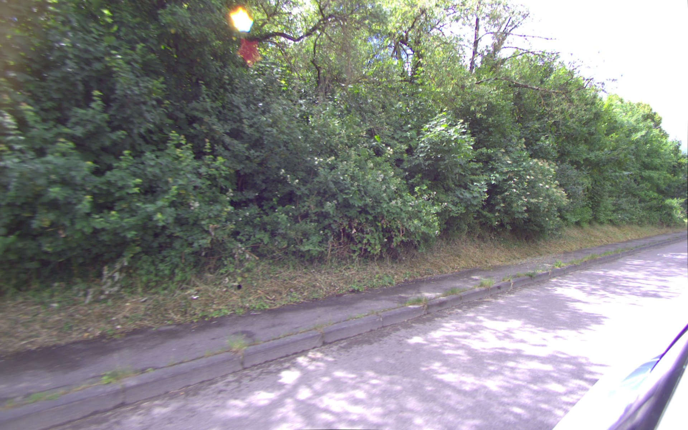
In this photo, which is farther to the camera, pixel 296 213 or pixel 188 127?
pixel 296 213

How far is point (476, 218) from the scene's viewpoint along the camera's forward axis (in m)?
10.5

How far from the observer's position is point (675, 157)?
26089 mm

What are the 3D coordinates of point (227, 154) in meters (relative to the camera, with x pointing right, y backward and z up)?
(-1.87, -5.91, 0.89)

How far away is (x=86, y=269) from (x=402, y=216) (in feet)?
17.9

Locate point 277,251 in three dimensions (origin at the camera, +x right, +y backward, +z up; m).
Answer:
(-1.08, -6.18, -0.68)

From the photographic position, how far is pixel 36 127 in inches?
145

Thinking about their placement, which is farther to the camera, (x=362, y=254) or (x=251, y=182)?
(x=362, y=254)

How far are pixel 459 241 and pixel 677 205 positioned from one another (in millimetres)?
30998

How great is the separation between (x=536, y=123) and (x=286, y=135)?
11.7 metres

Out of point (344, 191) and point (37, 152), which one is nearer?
point (37, 152)

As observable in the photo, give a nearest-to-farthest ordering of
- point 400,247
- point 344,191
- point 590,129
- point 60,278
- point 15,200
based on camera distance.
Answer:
point 15,200
point 60,278
point 344,191
point 400,247
point 590,129

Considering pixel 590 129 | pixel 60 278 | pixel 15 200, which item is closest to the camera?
pixel 15 200

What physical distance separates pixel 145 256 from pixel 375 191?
4.27 metres

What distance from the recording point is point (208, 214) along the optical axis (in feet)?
16.4

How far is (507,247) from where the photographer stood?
37.3 ft

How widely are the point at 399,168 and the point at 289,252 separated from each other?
12.3 feet

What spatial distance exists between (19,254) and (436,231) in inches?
278

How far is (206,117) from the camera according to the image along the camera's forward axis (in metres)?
5.61

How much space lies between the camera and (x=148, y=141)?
17.5 ft

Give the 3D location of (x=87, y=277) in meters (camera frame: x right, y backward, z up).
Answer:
(-3.18, -4.49, -0.80)

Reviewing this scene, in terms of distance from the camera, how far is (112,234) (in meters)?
4.08

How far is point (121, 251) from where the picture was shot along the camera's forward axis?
434 cm
